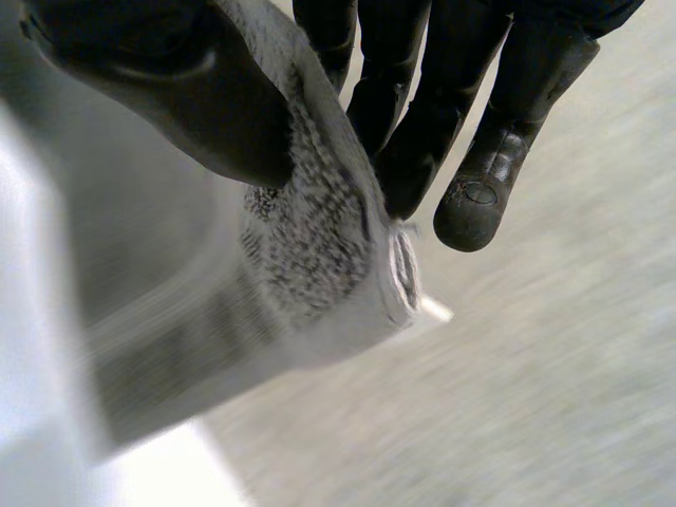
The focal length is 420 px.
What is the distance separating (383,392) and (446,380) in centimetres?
9.0

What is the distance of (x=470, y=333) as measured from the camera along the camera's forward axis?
1.915 ft

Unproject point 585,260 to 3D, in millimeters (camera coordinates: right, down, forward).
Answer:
(343, 14, 563)

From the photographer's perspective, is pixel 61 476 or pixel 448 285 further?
pixel 448 285

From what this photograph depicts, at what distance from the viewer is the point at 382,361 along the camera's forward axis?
1.958ft

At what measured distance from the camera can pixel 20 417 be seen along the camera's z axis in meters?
0.396

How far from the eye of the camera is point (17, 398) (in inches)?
15.97

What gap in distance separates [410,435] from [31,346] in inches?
19.38

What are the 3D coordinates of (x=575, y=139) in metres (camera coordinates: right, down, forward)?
(0.327, -0.150, 0.561)

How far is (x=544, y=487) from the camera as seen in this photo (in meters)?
0.574

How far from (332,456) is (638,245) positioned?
51.8cm

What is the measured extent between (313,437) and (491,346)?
289 millimetres

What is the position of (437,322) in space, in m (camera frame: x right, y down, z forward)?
(0.146, 0.103, 0.588)

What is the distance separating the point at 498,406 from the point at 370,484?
216mm

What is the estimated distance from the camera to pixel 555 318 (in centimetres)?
56.9

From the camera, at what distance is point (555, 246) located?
1.862 feet

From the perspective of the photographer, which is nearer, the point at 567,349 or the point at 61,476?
the point at 61,476

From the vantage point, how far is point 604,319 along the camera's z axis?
1.842ft

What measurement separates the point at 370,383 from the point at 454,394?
0.120 meters

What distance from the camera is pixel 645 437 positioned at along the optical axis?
0.560m
